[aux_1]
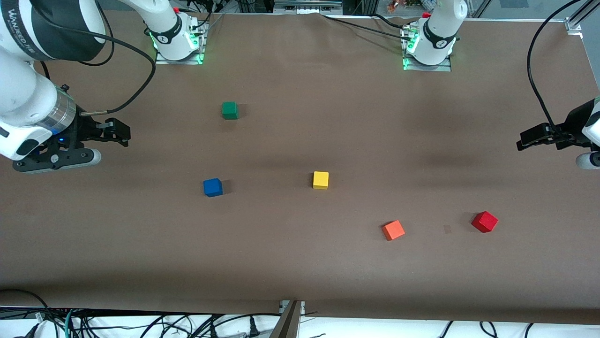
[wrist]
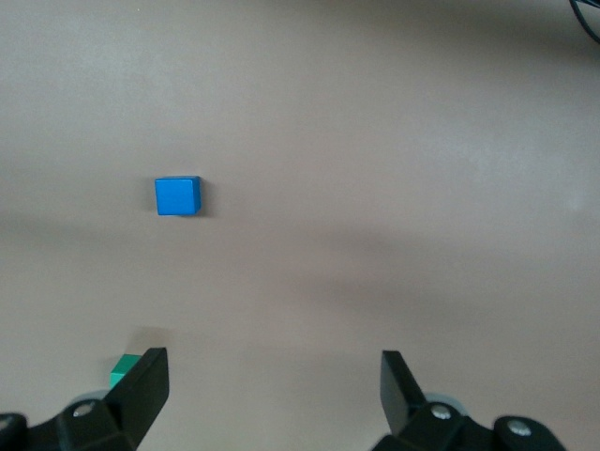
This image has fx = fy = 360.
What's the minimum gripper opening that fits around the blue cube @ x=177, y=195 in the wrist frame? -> Approximately 62 millimeters.
